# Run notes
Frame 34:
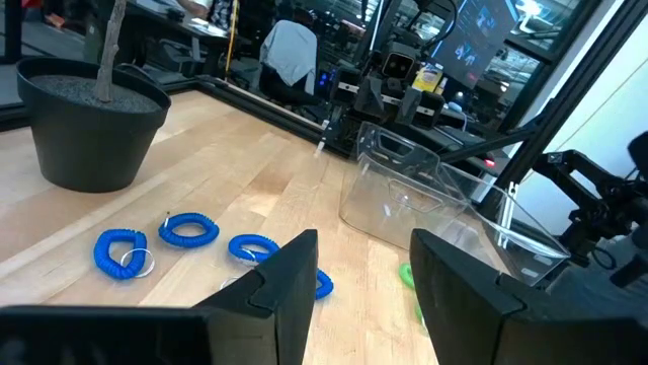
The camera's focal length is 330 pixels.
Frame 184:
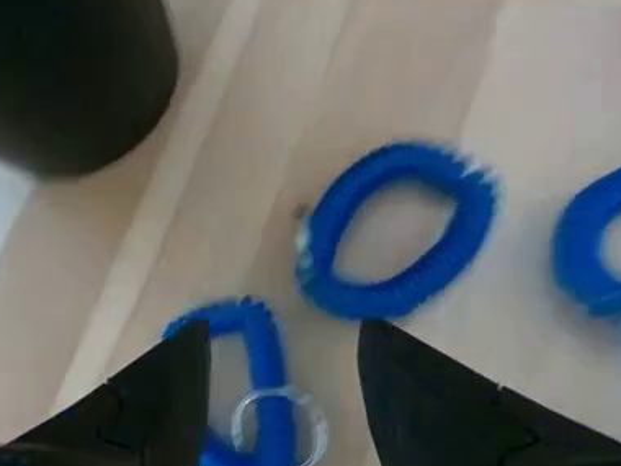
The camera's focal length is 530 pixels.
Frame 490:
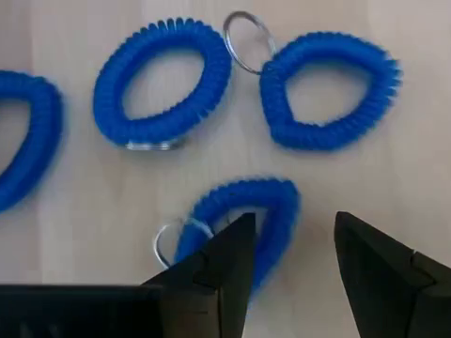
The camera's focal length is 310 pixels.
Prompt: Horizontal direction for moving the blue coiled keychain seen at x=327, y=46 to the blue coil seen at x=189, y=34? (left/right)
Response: left

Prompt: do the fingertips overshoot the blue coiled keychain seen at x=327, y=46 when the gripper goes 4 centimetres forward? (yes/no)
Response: yes

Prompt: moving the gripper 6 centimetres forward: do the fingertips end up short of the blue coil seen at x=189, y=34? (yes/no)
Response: no

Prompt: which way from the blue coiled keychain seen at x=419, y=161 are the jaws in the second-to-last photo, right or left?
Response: left

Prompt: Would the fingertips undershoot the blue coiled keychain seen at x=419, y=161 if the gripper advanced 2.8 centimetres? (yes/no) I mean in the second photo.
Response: yes

